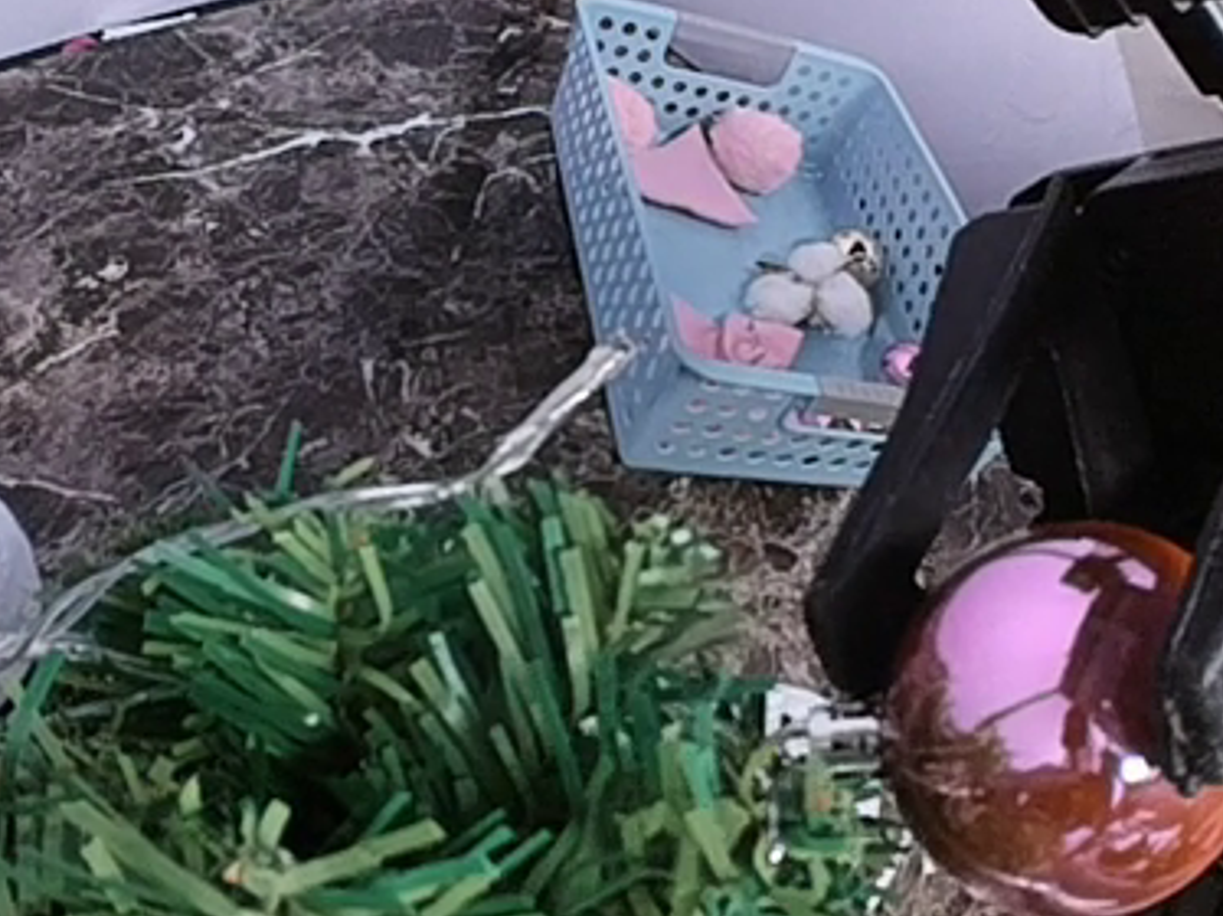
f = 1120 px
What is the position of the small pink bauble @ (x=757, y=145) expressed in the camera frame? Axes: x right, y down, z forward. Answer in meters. [0.098, -0.175, 0.656]
